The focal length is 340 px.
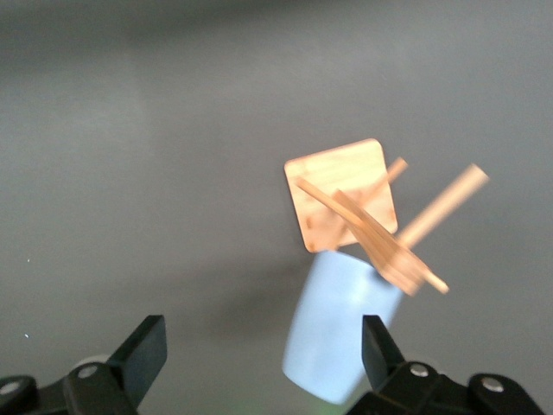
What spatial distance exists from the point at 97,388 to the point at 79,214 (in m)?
0.57

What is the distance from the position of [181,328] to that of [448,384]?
591mm

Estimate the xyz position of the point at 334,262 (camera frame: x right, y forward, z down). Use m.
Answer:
(0.047, 0.283, 0.045)

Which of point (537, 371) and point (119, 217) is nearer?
point (119, 217)

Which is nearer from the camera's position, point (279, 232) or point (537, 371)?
point (279, 232)

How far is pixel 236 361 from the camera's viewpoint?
2.068ft

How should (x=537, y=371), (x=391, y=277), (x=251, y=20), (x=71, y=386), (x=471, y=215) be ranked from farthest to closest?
(x=537, y=371), (x=471, y=215), (x=251, y=20), (x=391, y=277), (x=71, y=386)

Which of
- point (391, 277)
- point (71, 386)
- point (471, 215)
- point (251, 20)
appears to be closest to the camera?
point (71, 386)

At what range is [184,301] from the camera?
0.61 meters

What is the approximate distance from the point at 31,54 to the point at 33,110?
8.7 centimetres

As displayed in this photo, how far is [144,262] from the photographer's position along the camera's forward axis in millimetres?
598

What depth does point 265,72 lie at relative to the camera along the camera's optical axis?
0.54 m

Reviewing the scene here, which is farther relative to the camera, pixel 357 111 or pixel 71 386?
pixel 357 111

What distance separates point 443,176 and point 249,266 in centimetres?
36.6

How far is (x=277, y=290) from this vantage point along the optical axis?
1.974ft

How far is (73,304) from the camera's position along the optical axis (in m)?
0.62

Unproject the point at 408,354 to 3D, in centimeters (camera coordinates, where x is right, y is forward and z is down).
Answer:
(24.2, 62.0, 27.1)

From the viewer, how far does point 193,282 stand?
603 millimetres

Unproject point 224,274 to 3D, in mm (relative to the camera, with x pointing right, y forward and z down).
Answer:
(-98, 599, 117)

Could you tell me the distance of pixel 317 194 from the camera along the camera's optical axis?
1.104ft

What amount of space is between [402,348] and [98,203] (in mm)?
608

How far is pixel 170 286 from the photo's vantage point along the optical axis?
1.985ft

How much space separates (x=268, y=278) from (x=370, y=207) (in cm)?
21.7
